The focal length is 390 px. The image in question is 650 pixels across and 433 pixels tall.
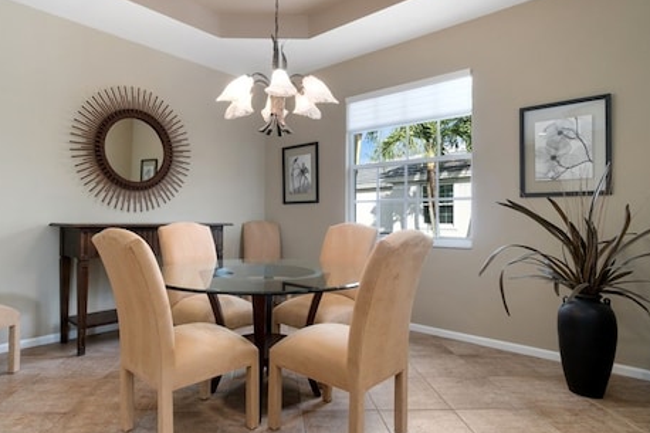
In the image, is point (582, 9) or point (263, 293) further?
point (582, 9)

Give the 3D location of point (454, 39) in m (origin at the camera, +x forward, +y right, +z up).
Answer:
(3.50, 1.10, 1.53)

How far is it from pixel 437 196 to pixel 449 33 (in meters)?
1.43

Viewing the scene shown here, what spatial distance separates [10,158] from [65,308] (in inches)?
49.8

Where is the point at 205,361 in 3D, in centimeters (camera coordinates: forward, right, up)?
(166, -53, -64)

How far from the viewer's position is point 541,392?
246cm

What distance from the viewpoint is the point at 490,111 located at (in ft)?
10.9

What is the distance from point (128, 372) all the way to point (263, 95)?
3.63 meters

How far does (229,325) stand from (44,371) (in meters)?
1.33

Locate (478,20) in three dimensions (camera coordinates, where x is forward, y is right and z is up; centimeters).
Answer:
(338, 125, 162)

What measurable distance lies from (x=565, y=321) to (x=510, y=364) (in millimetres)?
655

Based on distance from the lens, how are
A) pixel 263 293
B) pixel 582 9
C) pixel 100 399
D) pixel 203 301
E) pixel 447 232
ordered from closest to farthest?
pixel 263 293 → pixel 100 399 → pixel 203 301 → pixel 582 9 → pixel 447 232

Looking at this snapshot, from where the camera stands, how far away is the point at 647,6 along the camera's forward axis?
2.73 m

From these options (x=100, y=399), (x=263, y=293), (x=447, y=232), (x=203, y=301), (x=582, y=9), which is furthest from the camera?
(x=447, y=232)

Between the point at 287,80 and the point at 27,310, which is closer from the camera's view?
the point at 287,80

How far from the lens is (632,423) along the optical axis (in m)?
2.12

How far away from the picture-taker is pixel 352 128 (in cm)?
416

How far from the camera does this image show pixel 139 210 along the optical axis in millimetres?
3601

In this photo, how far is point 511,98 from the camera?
3.23m

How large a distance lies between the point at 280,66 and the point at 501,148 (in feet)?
6.47

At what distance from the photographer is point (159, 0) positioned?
3113 millimetres

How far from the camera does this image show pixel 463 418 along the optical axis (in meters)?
2.10

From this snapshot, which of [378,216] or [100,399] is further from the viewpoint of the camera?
[378,216]
